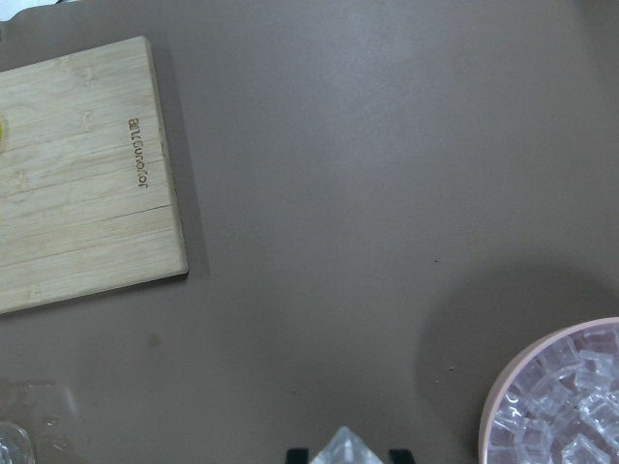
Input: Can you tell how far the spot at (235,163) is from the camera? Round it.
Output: 0.43 m
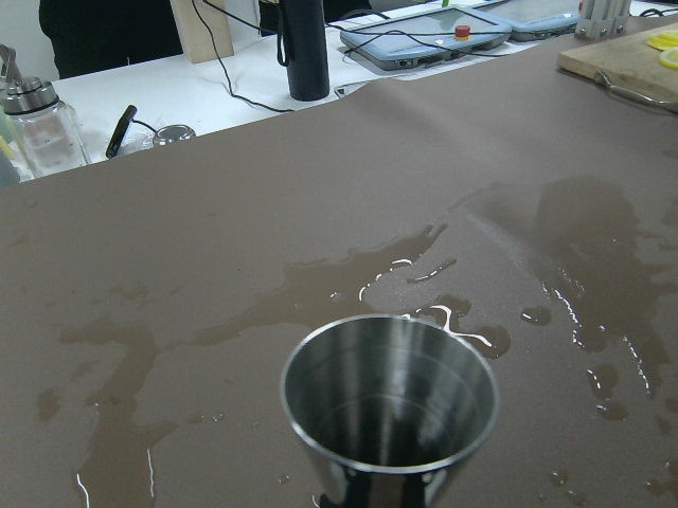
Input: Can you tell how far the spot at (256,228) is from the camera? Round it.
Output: 0.38 m
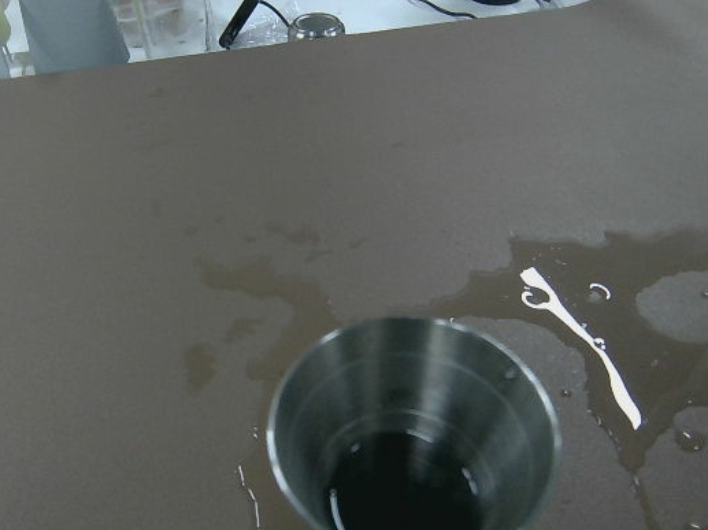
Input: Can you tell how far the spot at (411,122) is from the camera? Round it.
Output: 0.39 m
